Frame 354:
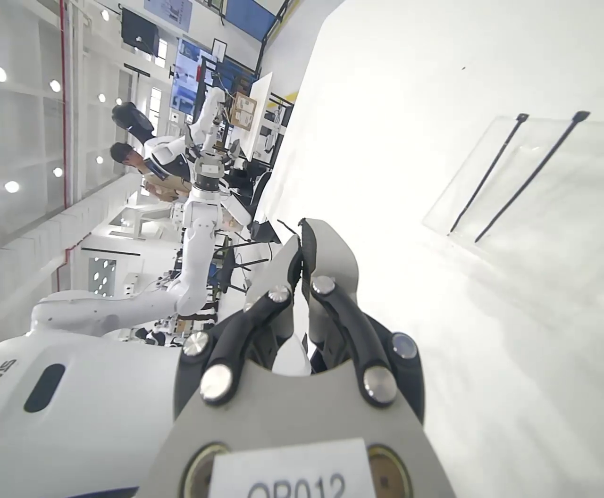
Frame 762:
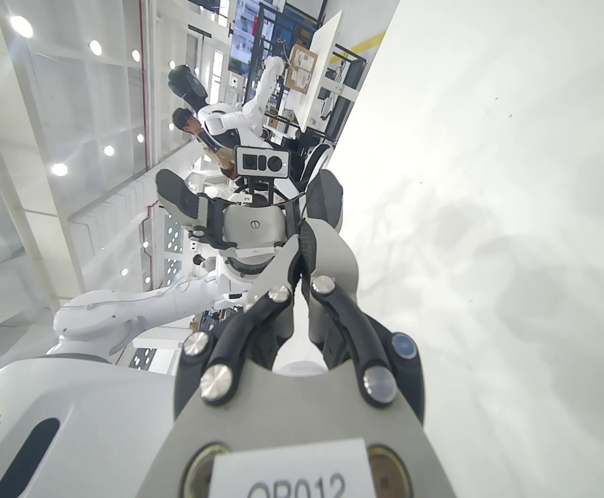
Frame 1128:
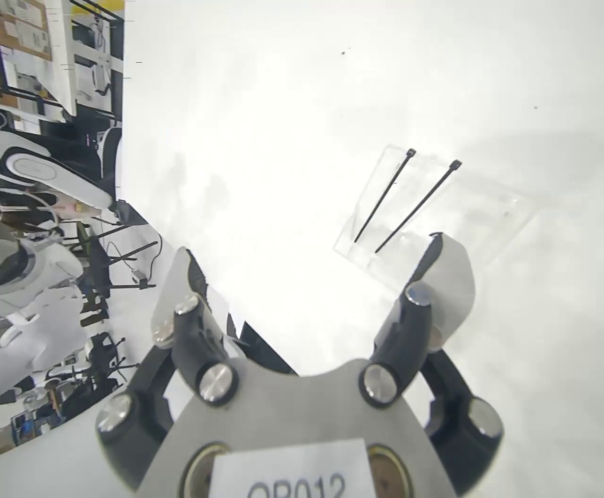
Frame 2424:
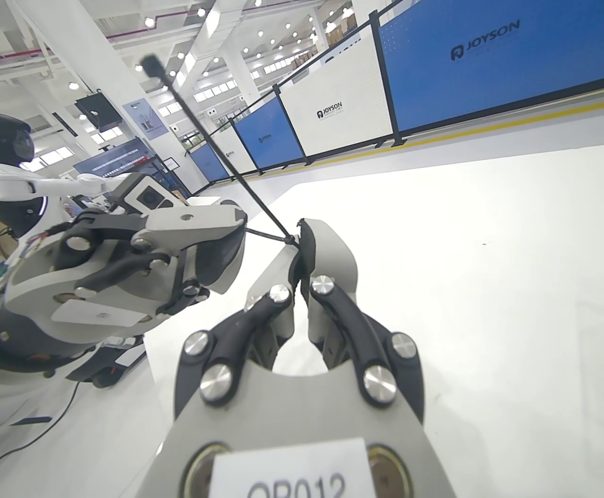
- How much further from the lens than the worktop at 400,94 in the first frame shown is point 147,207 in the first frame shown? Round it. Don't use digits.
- sixteen feet
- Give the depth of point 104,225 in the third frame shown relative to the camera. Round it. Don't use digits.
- ten feet
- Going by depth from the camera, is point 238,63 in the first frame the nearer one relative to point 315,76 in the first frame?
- no
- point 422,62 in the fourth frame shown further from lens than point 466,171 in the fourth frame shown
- yes
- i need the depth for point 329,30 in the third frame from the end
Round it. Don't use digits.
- four feet
